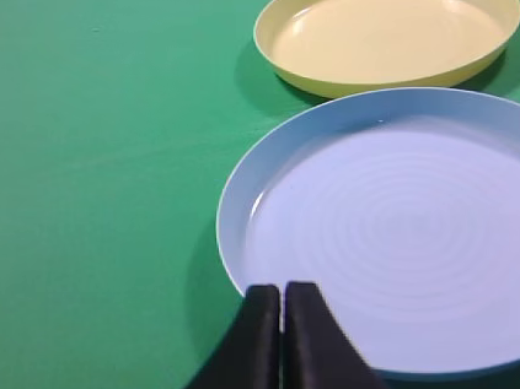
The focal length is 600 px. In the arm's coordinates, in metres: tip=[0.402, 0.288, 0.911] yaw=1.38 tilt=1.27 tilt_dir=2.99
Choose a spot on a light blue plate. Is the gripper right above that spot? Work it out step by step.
Light blue plate: at (425, 227)
Going straight down, the gripper lands: below the picture
Offset right in the picture ≈ 0.060 m
Offset up in the picture ≈ 0.154 m
Picture right, in the arm's axes = (cos(yaw), sin(yaw)) = (cos(1.38), sin(1.38)) = (0.190, 0.982)
Picture up, in the arm's axes = (-sin(yaw), cos(yaw)) = (-0.982, 0.190)
Move = offset right × picture right + offset up × picture up = 0.060 × (0.190, 0.982) + 0.154 × (-0.982, 0.190) = (-0.140, 0.088) m
New position = tip + move = (0.402, 0.288) + (-0.140, 0.088) = (0.262, 0.376) m
Length of the move = √((-0.140)² + 0.088²) = 0.165 m
Lined up (within 0.02 m)? 0.165 ≥ 0.02, so no
